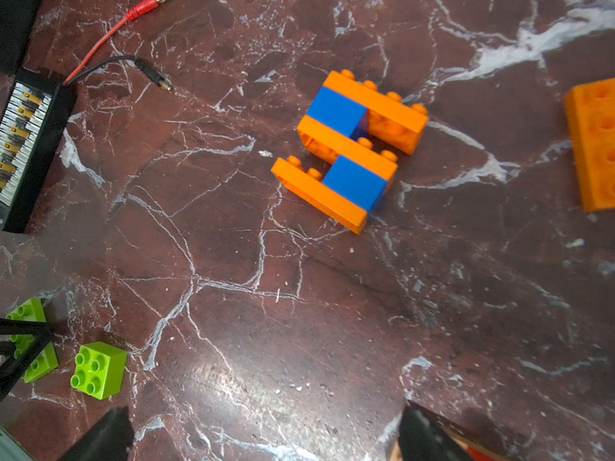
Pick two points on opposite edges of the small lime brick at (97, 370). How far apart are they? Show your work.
Actual size ~ 3.7 cm
Edge pixels: (75, 366), (123, 375)
Size in the image = sqrt((123 - 75)**2 + (375 - 366)**2) = 49 px
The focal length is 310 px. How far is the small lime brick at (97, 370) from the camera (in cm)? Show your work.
Distance = focal length * actual size / size in the image = 310 * 3.7 / 49 = 23.4 cm
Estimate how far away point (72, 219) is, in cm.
28.8
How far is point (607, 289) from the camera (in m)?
0.161
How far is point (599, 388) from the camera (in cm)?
15.8
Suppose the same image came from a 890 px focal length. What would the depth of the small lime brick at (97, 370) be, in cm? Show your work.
Distance = focal length * actual size / size in the image = 890 * 3.7 / 49 = 67.2 cm
